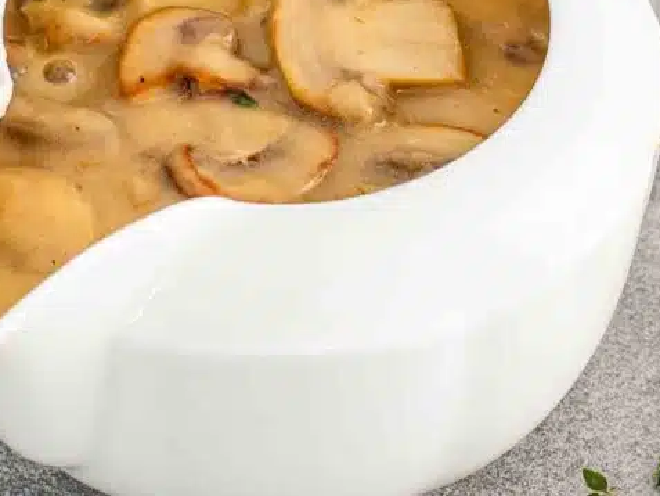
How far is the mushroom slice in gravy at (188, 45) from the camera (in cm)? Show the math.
Edge pixels: (118, 80), (258, 71)
Physical span ~ 2.4 cm
Span in the image = sqrt((258 - 118)**2 + (80 - 71)**2) = 140 px
Focal length ~ 4260 px
Distance from the camera = focal length * physical span / span in the image = 4260 * 2.4 / 140 = 73.0 cm
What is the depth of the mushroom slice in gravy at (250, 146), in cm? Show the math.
Edge pixels: (173, 149), (333, 164)
Physical span ~ 2.7 cm
Span in the image = sqrt((333 - 173)**2 + (164 - 149)**2) = 161 px
Distance from the camera = focal length * physical span / span in the image = 4260 * 2.7 / 161 = 71.4 cm
